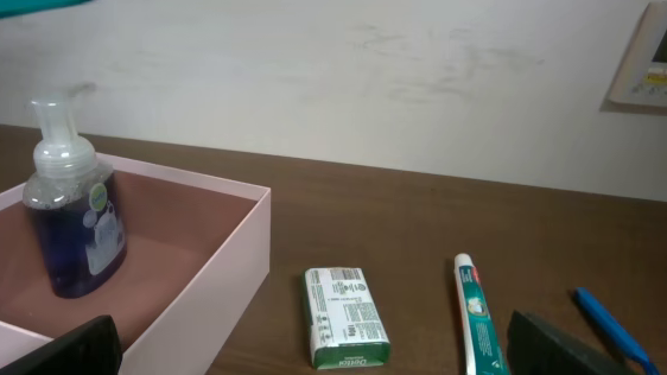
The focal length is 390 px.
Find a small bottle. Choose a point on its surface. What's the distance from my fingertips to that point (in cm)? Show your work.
Where the fingertips would meet: at (303, 337), depth ≈ 9.5 cm
Small bottle: at (68, 192), depth ≈ 29.5 cm
Forward = object depth − fingertip depth = 29.5 − 9.5 = 20.0 cm
Right of the fingertips ≈ -18.2 cm
Down from the fingertips ≈ -3.7 cm
Total distance = √(forward² + right² + down²) = √(20.0² + (-18.2)² + (-3.7)²) = 27.3 cm
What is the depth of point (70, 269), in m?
0.318
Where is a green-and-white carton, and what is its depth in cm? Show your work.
Location: (348, 334)
Edge pixels: (309, 321), (376, 313)
Size in pixels = √((376 − 309)² + (321 − 313)²) = 67 px
True size ≈ 5.3 cm
Distance from the camera = focal length × true size ÷ size in pixels = 390 × 5.3 ÷ 67 = 30.9 cm
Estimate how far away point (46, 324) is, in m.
0.306
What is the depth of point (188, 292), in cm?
22.3
